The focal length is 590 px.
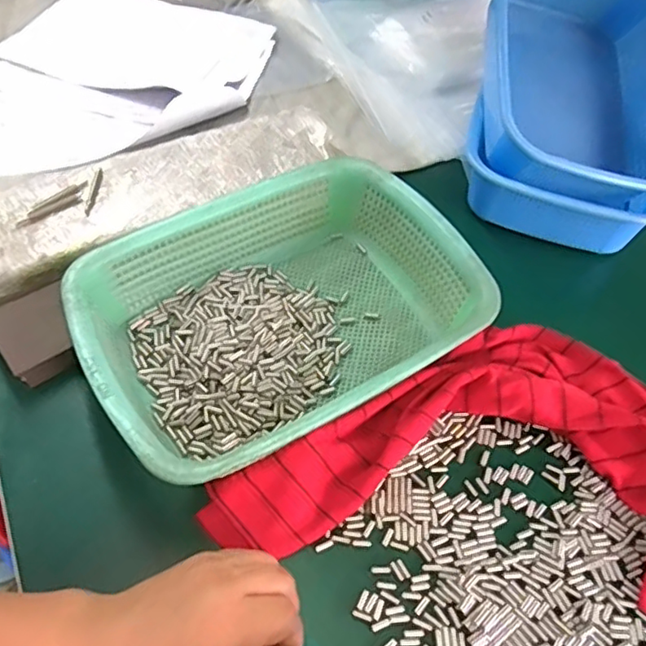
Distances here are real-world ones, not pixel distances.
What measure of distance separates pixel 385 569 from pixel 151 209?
14.58 inches

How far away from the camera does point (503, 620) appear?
400mm

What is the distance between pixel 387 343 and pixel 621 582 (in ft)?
0.81

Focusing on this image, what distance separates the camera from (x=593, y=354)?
496 millimetres

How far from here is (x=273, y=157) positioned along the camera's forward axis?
23.53 inches

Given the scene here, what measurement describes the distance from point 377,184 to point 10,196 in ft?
1.10

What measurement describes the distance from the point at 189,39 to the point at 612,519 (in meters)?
0.72

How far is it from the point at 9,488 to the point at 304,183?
1.115 feet

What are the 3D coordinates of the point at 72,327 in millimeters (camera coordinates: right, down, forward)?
(-178, 3, 417)

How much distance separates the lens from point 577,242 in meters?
0.60

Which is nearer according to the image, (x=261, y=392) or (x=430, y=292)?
(x=261, y=392)

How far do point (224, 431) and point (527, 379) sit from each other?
0.794 feet

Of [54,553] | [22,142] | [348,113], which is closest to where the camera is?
[54,553]

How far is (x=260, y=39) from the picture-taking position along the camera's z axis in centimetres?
77.6

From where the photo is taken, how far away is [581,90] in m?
0.66

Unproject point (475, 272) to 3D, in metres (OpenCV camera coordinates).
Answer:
(0.121, -0.040, 0.467)

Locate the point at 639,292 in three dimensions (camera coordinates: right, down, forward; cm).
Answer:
(37.7, -3.6, 70.3)

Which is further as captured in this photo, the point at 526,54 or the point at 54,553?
the point at 526,54

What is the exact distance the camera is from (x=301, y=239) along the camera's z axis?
22.39 inches

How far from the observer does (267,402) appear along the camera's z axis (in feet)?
1.51

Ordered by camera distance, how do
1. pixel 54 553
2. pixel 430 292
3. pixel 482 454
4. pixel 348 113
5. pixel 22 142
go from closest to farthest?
pixel 54 553 → pixel 482 454 → pixel 430 292 → pixel 22 142 → pixel 348 113

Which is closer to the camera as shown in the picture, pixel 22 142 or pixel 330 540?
pixel 330 540

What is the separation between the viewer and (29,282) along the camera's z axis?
1.653ft
